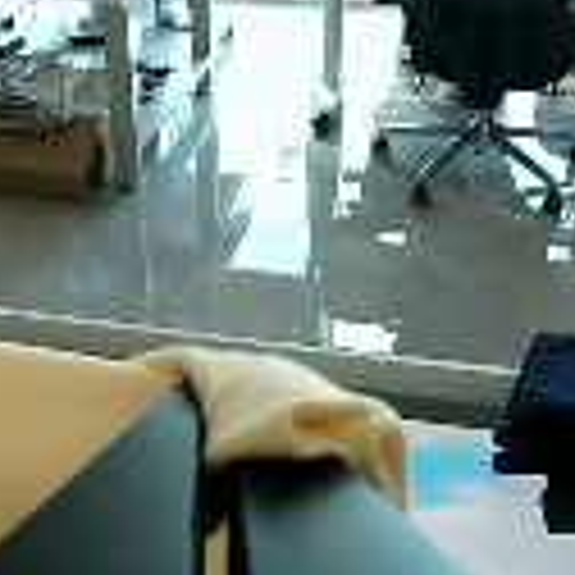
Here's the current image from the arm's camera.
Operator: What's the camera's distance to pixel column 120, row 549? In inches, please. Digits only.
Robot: 4.2
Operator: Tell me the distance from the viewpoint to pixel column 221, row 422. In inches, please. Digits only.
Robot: 5.7
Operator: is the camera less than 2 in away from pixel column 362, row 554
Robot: Nope.
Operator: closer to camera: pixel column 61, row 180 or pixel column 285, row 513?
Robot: pixel column 285, row 513
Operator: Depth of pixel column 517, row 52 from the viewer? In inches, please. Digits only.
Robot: 123.8
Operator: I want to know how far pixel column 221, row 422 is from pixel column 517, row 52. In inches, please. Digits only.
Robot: 124.3
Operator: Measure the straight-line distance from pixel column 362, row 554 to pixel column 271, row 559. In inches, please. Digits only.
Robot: 0.4
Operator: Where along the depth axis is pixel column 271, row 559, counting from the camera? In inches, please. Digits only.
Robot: 4.2
